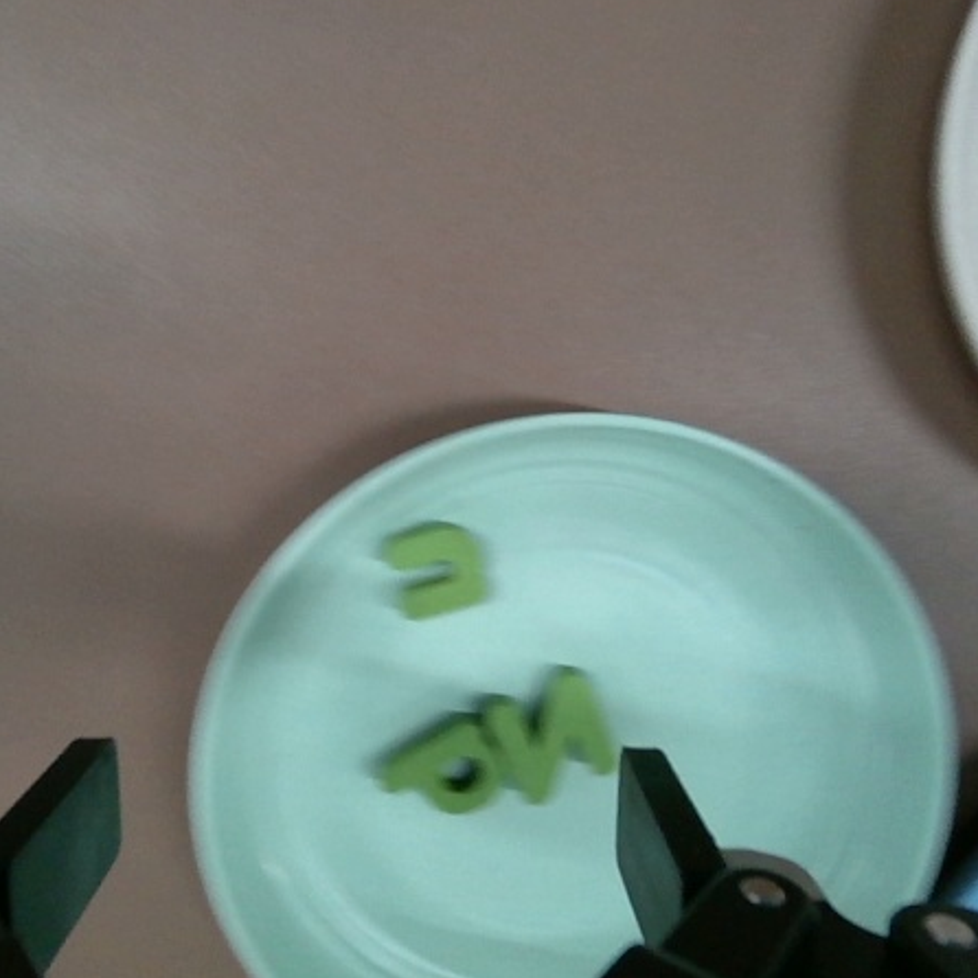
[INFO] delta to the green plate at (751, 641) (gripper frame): 101mm right, 7mm up and 71mm forward
